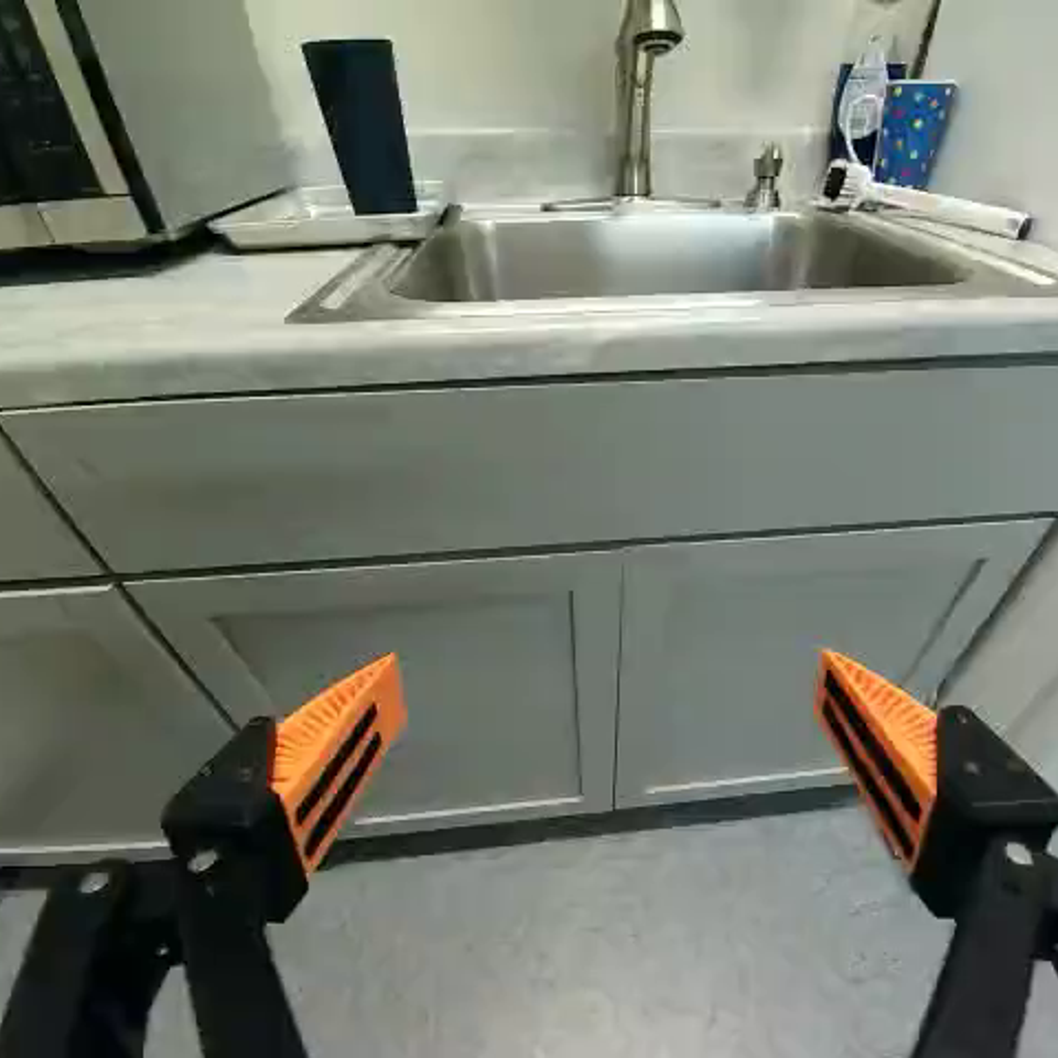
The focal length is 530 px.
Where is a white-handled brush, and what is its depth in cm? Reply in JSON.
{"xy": [851, 188], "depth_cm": 70.8}
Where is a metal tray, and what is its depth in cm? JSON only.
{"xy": [283, 221], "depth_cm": 53.9}
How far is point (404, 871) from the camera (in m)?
0.856
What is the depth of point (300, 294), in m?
0.422
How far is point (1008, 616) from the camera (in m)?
0.672
